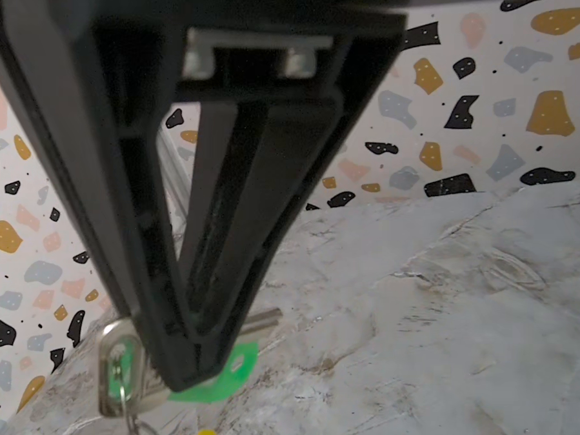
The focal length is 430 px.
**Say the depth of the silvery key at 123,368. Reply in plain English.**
The camera is separated from the silvery key at 123,368 by 89 mm.

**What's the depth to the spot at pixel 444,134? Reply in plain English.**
The spot at pixel 444,134 is at a depth of 641 mm.

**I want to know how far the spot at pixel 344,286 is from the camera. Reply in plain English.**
The spot at pixel 344,286 is at a depth of 512 mm.

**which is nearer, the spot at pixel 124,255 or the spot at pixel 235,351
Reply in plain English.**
Of the spot at pixel 124,255 and the spot at pixel 235,351, the shallower in depth is the spot at pixel 124,255.

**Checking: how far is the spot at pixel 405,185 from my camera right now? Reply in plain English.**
The spot at pixel 405,185 appears at a camera distance of 692 mm.

